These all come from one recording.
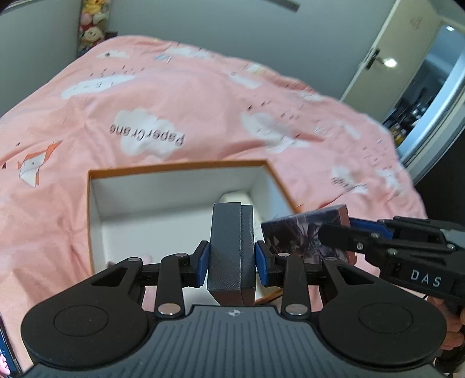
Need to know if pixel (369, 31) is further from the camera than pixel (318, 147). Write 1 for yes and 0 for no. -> 1
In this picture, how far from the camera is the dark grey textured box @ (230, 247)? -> About 14.0 centimetres
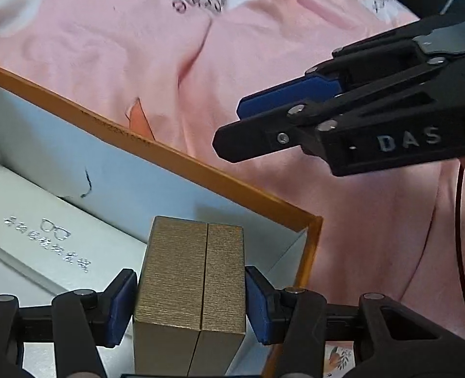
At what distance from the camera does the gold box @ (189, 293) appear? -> About 12.8 centimetres
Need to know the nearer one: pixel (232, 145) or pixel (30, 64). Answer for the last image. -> Pixel (232, 145)
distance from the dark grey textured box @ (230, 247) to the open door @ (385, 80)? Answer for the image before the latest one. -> About 244.2 centimetres
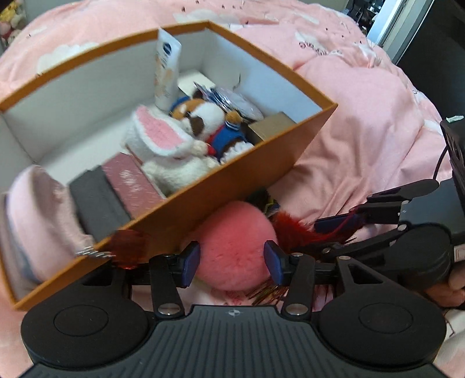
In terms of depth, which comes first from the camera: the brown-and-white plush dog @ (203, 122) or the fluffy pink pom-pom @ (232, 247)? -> The fluffy pink pom-pom
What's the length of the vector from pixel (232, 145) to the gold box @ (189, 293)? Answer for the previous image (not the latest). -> About 7.0 centimetres
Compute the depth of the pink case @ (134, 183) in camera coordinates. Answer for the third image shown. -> About 13.2 centimetres
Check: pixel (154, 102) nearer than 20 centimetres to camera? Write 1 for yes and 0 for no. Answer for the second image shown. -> 0
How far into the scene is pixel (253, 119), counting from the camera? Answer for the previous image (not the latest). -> About 15.6 centimetres
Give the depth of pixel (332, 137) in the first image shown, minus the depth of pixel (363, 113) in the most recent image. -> 57.0 centimetres
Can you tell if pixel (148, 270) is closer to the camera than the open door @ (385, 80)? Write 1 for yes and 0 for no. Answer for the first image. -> 1
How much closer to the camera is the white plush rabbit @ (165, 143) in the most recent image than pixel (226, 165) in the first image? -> 19.0 centimetres
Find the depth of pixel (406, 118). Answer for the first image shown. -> About 295.5 centimetres
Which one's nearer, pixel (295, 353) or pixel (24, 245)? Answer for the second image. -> Pixel (295, 353)
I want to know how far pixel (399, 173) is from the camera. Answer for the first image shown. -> About 76.0 centimetres
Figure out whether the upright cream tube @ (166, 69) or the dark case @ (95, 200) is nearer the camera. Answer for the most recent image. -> The dark case
